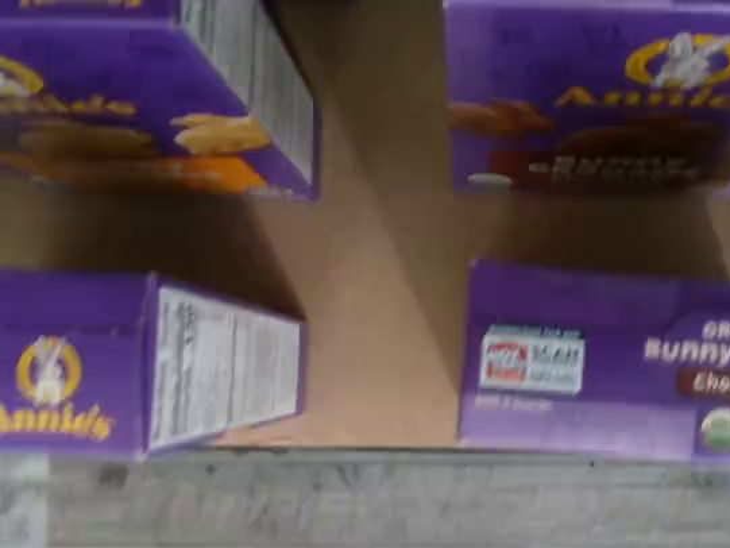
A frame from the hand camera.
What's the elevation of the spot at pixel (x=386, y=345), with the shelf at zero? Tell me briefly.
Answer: Its height is 0.0 cm.
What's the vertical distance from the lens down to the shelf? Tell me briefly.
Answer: The camera is at 40.1 cm.
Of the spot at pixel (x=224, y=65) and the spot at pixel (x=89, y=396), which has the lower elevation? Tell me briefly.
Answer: It's the spot at pixel (x=224, y=65).
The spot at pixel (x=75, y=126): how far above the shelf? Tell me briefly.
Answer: Its height is 12.0 cm.
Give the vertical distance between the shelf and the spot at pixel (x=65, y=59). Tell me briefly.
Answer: Its height is 17.5 cm.
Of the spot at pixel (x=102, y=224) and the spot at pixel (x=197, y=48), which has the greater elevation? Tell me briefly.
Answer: The spot at pixel (x=197, y=48) is higher.
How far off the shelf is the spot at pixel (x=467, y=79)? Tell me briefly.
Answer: Its height is 14.8 cm.
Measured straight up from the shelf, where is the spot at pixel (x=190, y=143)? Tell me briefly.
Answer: Its height is 9.9 cm.
